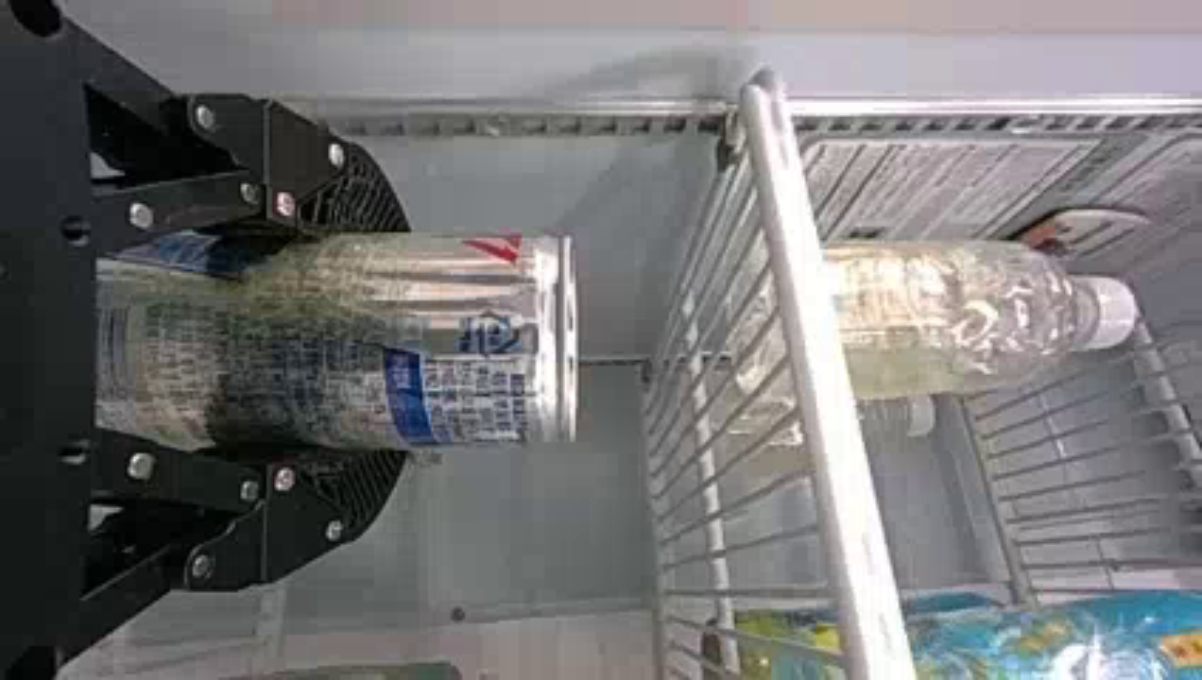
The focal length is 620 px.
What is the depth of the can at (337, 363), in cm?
14.5
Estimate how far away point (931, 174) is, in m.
0.296
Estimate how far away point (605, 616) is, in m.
0.456
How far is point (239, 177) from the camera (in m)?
0.117
